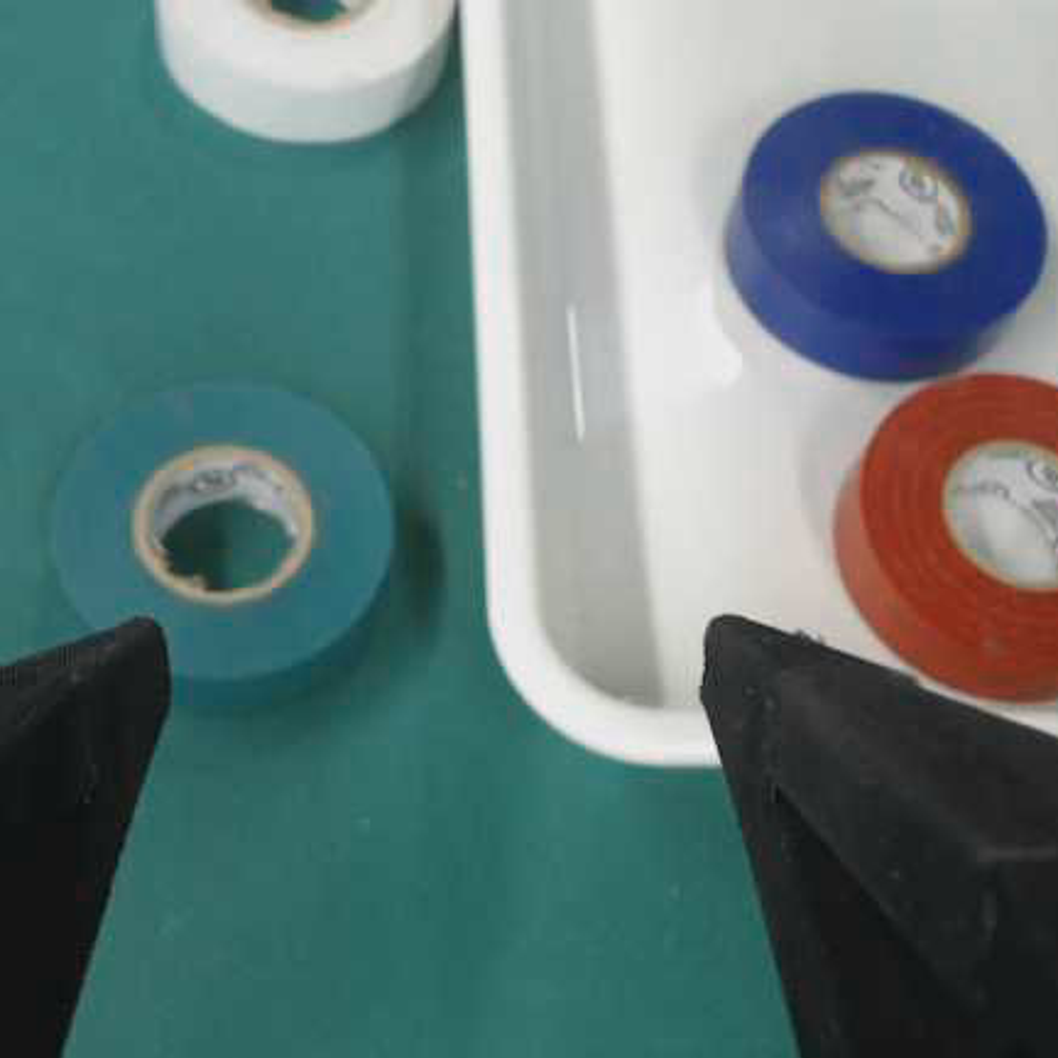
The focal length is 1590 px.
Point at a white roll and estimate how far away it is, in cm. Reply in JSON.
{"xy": [309, 45], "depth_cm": 38.8}
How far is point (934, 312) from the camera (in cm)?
36.8
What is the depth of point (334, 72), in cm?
38.7
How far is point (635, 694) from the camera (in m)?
0.339
